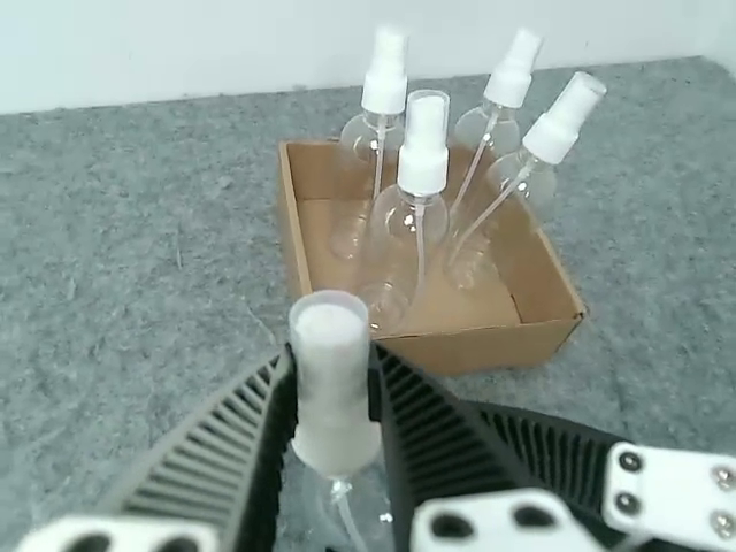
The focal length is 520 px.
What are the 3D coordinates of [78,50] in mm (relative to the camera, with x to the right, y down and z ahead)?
(-215, -170, 389)

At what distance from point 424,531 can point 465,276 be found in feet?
0.963

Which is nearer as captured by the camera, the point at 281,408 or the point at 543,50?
the point at 281,408

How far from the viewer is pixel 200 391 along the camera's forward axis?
0.281 metres

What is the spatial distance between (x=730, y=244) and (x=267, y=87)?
415mm

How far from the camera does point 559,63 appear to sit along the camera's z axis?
578 mm

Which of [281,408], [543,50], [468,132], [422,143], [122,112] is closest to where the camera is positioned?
[281,408]

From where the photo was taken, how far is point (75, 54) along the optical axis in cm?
39.0

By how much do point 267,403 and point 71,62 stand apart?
0.401m

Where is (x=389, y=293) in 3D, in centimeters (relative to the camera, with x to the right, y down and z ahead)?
(1.5, 1.0, 33.1)

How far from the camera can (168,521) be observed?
0.241 ft

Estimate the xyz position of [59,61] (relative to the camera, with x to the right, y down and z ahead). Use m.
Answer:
(-0.230, -0.162, 0.389)

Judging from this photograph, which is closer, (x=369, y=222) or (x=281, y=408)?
(x=281, y=408)

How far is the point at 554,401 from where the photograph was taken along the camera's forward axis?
0.309 m

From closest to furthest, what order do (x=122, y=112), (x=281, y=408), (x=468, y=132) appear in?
(x=281, y=408) → (x=468, y=132) → (x=122, y=112)

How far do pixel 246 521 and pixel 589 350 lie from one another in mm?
308

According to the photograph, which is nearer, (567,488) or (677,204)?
(567,488)

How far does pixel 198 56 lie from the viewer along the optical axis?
16.79 inches

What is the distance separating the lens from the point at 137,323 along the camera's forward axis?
0.992 feet

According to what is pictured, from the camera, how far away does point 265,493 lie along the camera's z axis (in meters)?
0.087

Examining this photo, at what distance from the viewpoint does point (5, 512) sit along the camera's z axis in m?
0.233

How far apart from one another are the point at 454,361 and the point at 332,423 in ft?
0.563

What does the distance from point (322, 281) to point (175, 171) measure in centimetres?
14.6
